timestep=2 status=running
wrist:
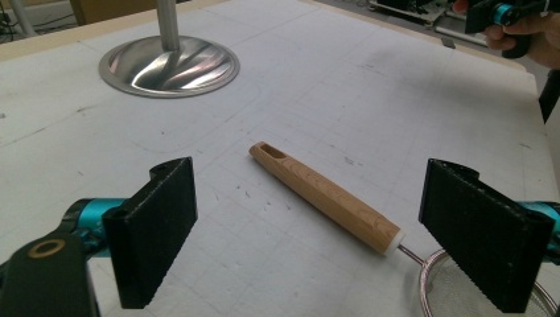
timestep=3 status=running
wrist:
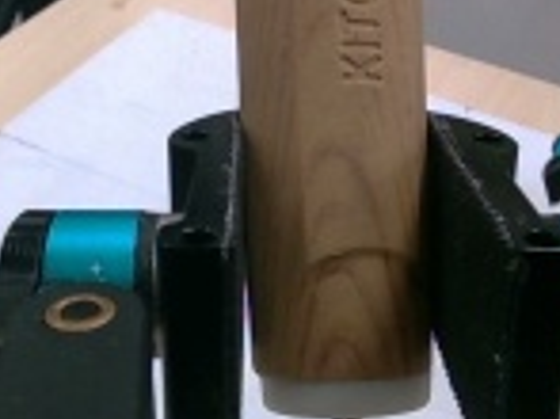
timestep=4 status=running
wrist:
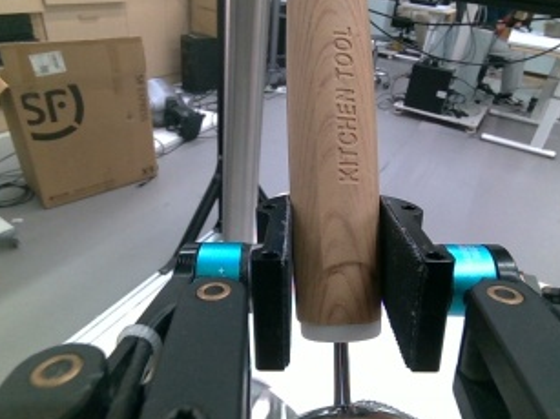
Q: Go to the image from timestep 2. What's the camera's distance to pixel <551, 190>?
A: around 243 mm
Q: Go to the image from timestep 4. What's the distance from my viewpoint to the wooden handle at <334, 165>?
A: around 94 mm
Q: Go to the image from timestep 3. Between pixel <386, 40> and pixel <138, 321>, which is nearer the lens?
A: pixel <138, 321>
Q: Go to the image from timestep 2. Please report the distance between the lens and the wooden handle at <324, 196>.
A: around 185 mm
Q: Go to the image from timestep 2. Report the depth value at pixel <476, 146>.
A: around 281 mm
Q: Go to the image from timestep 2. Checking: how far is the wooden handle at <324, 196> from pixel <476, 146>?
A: around 195 mm
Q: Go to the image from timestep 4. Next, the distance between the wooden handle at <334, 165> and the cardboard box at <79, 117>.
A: around 1852 mm
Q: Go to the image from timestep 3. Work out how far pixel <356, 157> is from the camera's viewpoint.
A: around 94 mm
